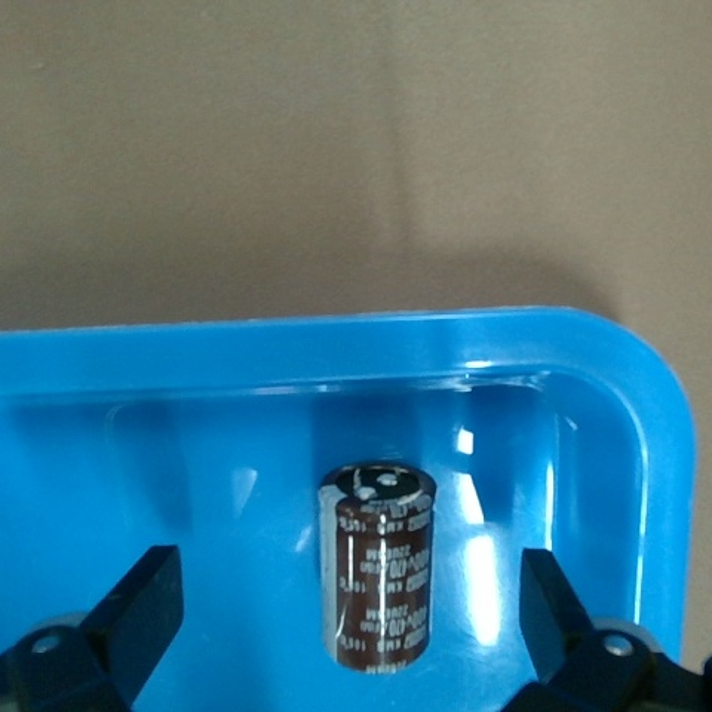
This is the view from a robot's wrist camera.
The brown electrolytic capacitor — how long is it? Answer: About 5.2 cm.
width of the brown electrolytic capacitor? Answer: About 2.7 cm.
